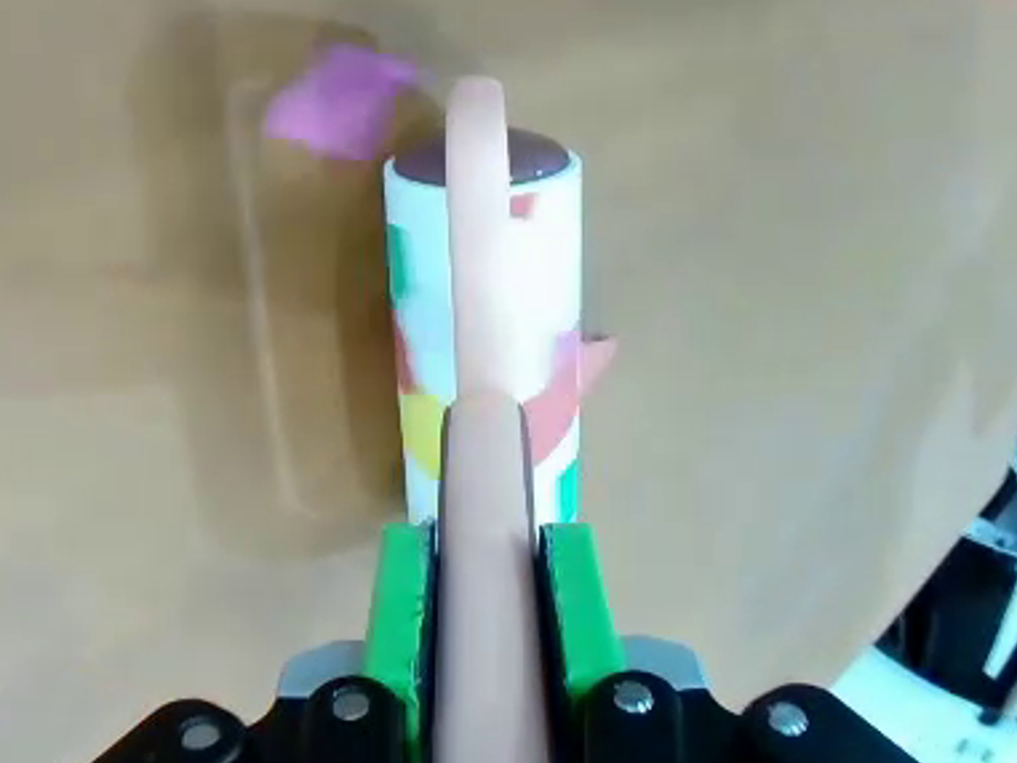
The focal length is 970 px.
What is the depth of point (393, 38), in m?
0.22
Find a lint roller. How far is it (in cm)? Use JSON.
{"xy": [487, 297], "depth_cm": 16.8}
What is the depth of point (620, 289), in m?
0.31
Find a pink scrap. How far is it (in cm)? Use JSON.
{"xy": [340, 102], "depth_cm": 21.4}
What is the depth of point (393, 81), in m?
0.22
